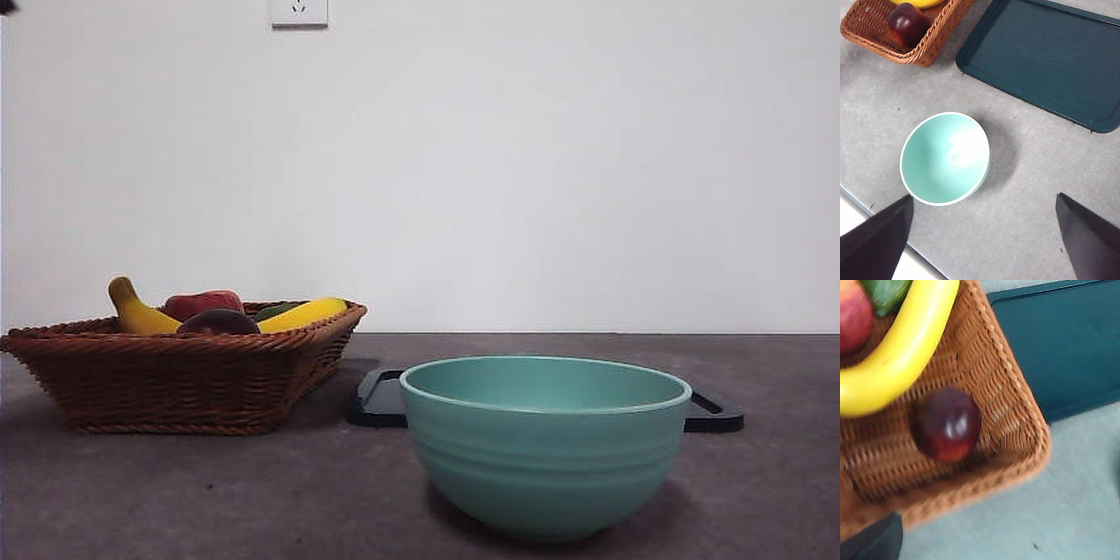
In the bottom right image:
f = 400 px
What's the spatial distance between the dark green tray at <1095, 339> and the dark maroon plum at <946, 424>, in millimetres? 237 mm
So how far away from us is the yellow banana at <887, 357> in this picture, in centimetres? Its depth is about 34.1 cm.
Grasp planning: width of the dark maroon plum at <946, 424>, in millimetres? Something like 59 mm.
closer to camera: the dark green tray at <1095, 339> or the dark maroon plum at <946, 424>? The dark maroon plum is in front.
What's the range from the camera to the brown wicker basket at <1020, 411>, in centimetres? It's roughly 35.9 cm from the lens.
